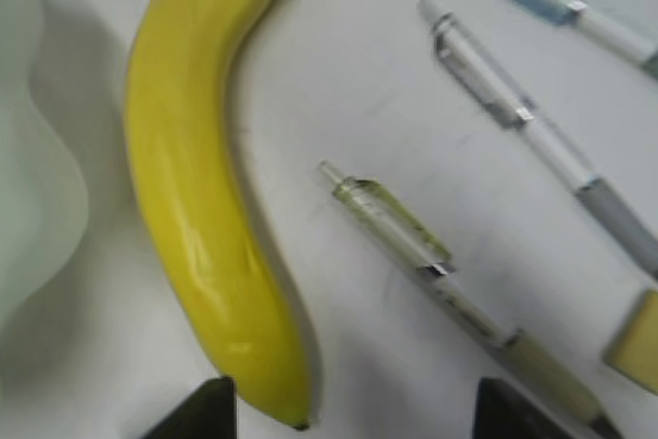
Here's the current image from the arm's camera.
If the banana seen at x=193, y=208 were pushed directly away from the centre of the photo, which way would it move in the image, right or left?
left

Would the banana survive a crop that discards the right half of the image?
yes

